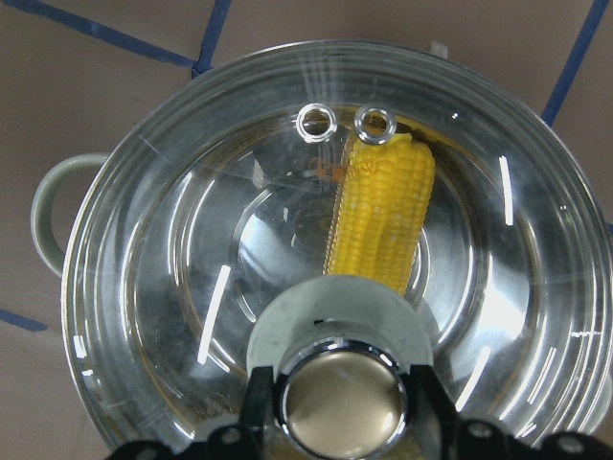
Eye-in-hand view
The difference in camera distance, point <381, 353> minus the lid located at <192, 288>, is -12.2 centimeters.
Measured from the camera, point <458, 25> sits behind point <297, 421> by 16.1 centimeters.
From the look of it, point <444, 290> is 28.4 centimeters from the camera.
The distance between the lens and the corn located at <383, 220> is 23.7 centimeters.
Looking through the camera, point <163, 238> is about 22.8 centimeters away.
